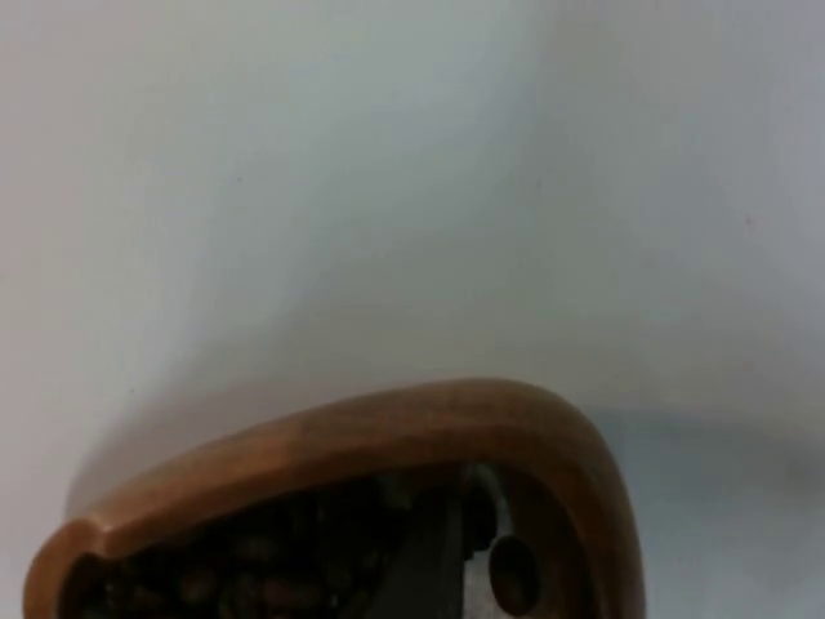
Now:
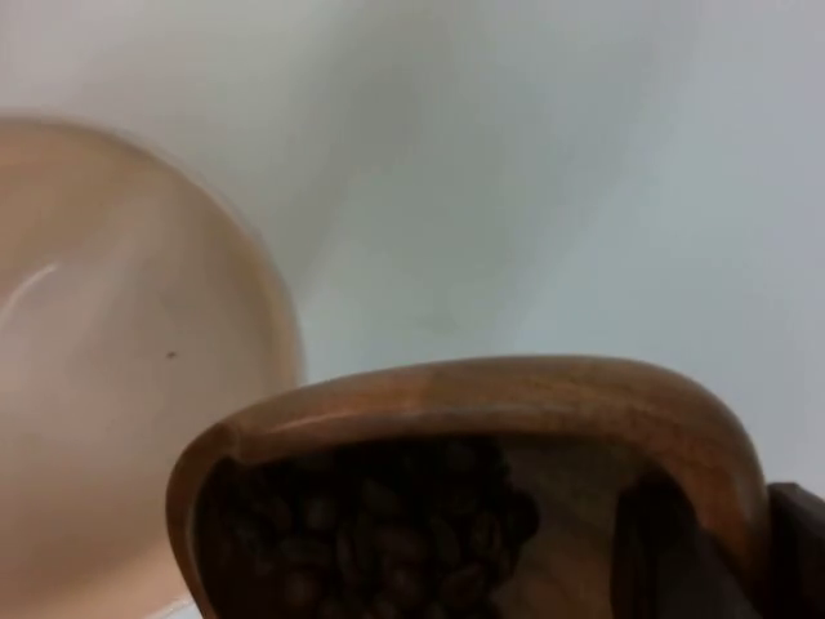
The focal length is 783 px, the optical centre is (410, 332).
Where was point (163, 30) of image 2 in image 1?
out of view
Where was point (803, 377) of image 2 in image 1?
out of view
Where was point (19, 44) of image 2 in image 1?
out of view
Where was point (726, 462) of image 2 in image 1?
on the gripper
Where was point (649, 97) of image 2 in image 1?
out of view
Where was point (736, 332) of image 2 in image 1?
out of view
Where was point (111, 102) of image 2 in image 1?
out of view
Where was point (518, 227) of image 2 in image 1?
[634, 323]
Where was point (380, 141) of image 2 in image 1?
[213, 201]
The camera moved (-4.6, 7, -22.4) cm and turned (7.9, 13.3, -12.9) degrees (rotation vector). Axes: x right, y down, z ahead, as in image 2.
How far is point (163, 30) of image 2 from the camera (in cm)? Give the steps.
Match in image 1: out of view, so can't triangulate
Depth by eye: about 33.1 cm
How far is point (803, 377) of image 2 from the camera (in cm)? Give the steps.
Match in image 1: out of view, so can't triangulate
Depth by eye: about 38.9 cm
